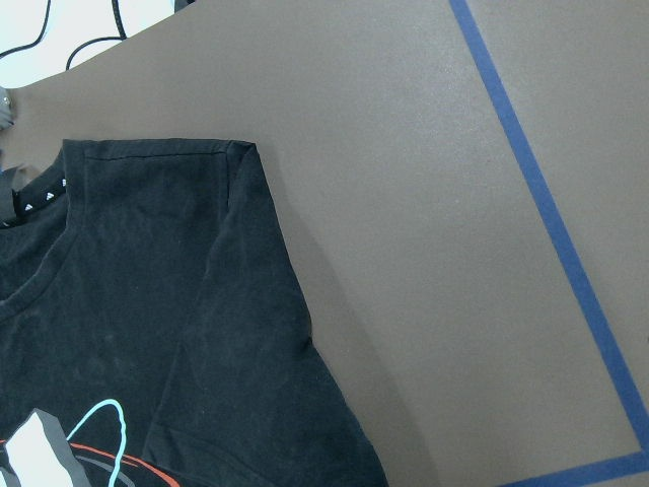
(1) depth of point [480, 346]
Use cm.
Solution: Approximately 27.7cm
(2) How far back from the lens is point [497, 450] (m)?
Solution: Approximately 0.265m
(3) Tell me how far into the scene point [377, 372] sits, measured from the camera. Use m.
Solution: Approximately 0.290m
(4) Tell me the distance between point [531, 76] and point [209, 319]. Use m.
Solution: Approximately 0.263m
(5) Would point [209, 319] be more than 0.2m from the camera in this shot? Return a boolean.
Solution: True
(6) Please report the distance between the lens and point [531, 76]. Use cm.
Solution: Approximately 29.8cm
